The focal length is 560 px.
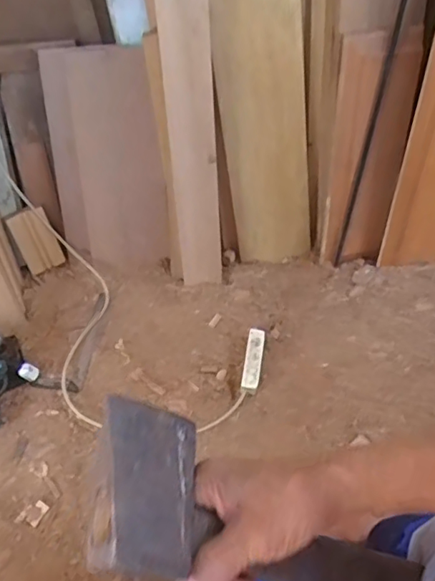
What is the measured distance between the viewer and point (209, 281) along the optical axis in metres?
1.526

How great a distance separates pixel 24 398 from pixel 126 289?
1.302 ft

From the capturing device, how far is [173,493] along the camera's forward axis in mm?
363

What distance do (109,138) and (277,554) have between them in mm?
1174

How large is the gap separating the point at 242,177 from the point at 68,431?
0.744 metres

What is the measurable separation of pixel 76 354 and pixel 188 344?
288 mm

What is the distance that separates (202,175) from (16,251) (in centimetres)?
59.3

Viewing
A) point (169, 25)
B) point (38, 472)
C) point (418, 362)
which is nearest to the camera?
point (169, 25)

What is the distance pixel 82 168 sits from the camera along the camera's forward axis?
1.429 m

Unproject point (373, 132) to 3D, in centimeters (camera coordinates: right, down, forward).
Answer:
(35.1, -35.5, 128.5)

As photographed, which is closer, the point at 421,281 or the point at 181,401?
the point at 181,401

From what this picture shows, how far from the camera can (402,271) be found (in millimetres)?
1538

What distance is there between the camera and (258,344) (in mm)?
1361

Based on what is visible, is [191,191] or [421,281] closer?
[191,191]

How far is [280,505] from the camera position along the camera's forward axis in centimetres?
35.8

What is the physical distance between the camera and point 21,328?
1.441 m

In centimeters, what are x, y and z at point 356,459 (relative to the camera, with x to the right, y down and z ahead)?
(9.2, 11.2, 37.0)

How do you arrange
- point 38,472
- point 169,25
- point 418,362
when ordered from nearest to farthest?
point 169,25 < point 38,472 < point 418,362

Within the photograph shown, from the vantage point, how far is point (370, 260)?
1567 millimetres

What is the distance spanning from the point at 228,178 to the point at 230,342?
41.0 cm

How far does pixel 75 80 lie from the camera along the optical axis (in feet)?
4.271

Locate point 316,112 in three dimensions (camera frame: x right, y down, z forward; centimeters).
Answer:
(21.7, -39.1, 124.3)
